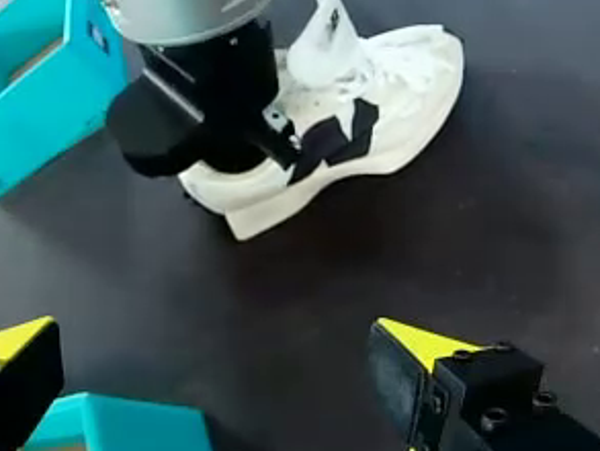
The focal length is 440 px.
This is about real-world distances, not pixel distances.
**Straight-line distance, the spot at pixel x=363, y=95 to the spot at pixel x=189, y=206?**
Straight line: 218 mm.

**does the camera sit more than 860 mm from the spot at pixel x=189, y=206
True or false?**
false

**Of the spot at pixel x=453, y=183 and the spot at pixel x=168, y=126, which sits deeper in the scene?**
Looks like the spot at pixel x=453, y=183.

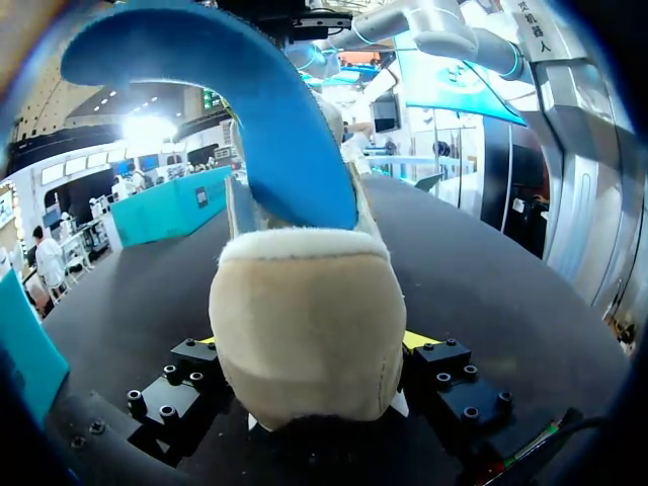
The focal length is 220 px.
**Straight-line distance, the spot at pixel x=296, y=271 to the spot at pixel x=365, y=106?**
Straight line: 6394 mm.

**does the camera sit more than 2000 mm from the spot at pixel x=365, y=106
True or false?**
true

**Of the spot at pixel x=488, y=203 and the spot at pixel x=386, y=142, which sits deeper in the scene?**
Looks like the spot at pixel x=386, y=142.

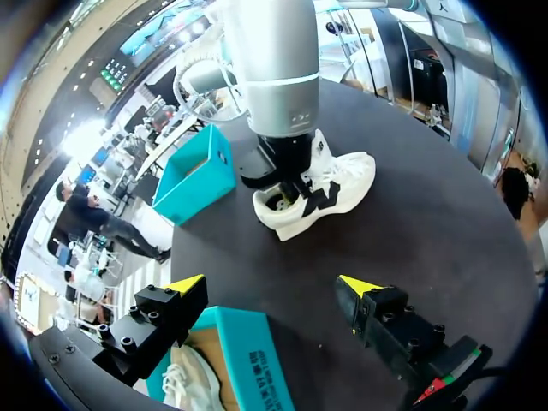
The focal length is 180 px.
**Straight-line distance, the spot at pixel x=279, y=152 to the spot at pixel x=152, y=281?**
Straight line: 2460 mm.

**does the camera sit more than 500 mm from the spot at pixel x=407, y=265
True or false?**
false

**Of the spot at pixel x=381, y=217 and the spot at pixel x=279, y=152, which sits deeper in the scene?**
Looks like the spot at pixel x=381, y=217.

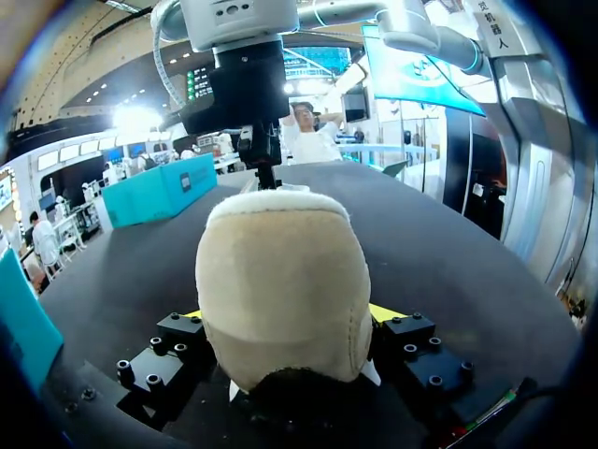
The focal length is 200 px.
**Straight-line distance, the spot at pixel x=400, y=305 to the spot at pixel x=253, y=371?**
Straight line: 146 mm.

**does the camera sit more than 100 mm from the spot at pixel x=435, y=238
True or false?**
true

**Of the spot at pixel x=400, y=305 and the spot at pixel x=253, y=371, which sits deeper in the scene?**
Looks like the spot at pixel x=400, y=305.

